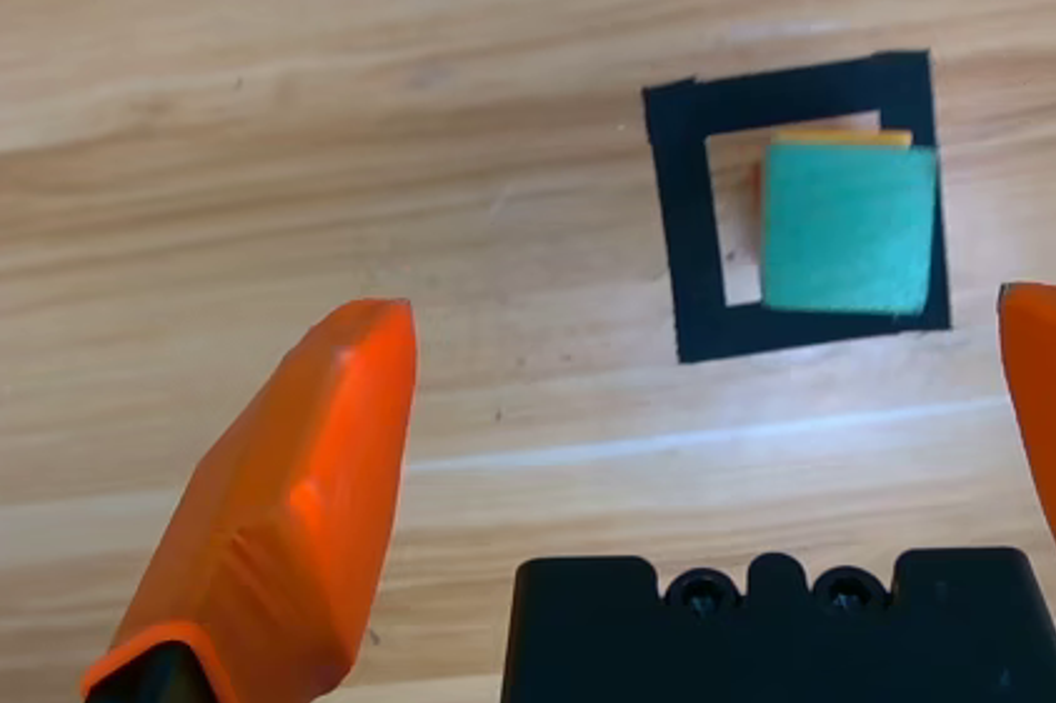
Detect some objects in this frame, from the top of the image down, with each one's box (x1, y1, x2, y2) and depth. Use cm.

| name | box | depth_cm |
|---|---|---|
| black square tape frame | [643, 53, 951, 363] | 35.6 |
| green block | [761, 143, 938, 315] | 27.8 |

